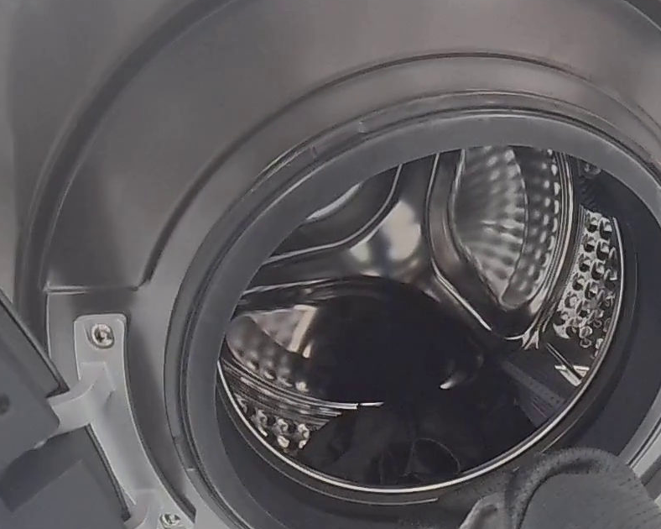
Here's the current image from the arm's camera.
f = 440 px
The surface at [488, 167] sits 48.7cm from the camera.
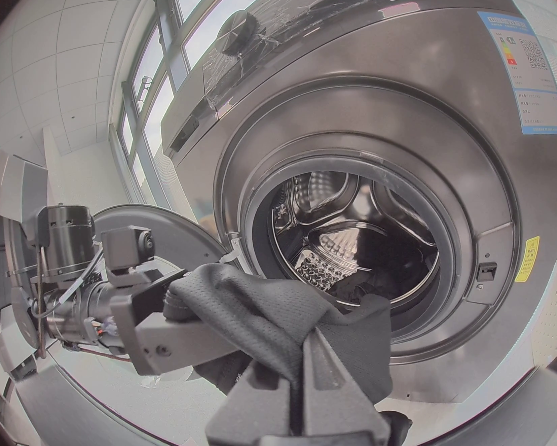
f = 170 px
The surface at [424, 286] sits 21.2cm from the camera.
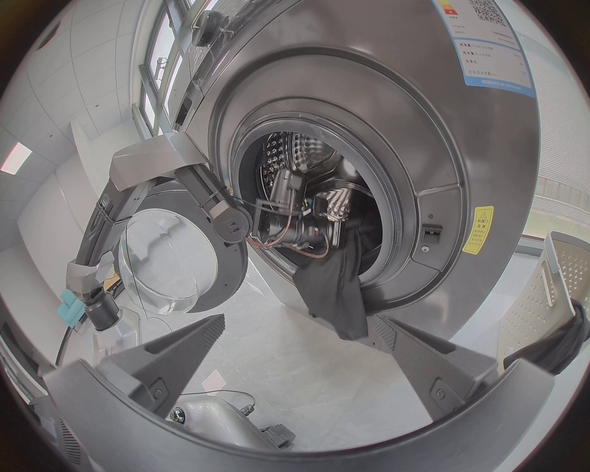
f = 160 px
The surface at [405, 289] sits 20.7cm from the camera.
